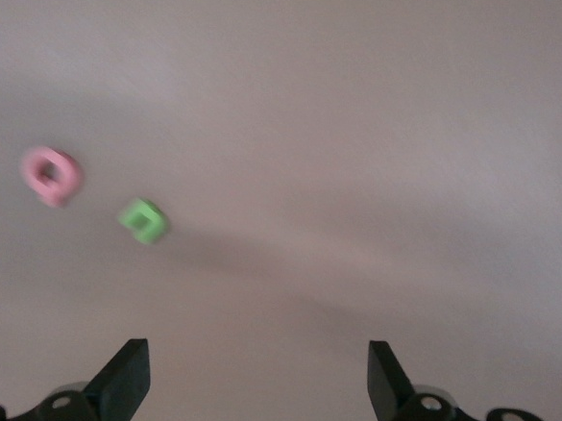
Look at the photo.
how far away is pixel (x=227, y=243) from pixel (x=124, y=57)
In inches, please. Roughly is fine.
About 6 in.
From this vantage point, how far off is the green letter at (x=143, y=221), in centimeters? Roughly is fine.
Its depth is about 27 cm.
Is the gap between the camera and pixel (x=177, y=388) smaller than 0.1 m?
No.
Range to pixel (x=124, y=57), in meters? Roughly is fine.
Depth: 0.25 m.
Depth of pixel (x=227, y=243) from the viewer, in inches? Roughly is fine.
Looks like 11 in.
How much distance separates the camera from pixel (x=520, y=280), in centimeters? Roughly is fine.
27 cm.
